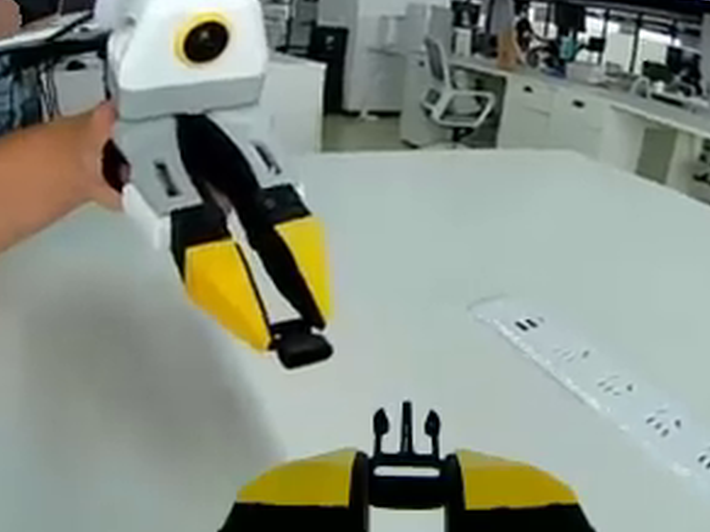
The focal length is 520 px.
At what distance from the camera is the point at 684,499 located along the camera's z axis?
0.669 ft

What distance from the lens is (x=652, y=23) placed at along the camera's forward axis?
4.286 metres

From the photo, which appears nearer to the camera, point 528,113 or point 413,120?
point 528,113

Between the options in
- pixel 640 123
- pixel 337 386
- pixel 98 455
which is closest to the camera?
pixel 98 455

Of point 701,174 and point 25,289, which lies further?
point 701,174

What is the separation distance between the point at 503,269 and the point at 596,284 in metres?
0.086

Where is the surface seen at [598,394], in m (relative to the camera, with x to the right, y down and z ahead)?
(0.148, 0.082, 0.286)

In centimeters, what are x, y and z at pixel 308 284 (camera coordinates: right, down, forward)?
(-1.9, 0.7, 20.8)

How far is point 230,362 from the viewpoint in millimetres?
301

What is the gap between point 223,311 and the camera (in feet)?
0.636

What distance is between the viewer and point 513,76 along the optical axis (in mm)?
2770

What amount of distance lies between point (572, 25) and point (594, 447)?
5.262m

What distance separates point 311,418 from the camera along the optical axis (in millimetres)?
264

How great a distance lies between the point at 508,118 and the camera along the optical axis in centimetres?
283.9

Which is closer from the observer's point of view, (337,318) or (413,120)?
(337,318)

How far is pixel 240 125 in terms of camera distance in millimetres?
254

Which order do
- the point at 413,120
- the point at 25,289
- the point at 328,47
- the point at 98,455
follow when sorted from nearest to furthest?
1. the point at 98,455
2. the point at 25,289
3. the point at 413,120
4. the point at 328,47

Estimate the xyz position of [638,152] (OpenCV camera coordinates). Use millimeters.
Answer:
(1542, -613, 2467)

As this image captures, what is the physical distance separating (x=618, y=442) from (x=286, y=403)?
184 millimetres

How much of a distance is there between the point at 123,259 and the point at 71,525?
26.2cm

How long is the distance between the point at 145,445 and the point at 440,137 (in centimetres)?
339.5

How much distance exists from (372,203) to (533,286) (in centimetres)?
21.7

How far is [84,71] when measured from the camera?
1559mm
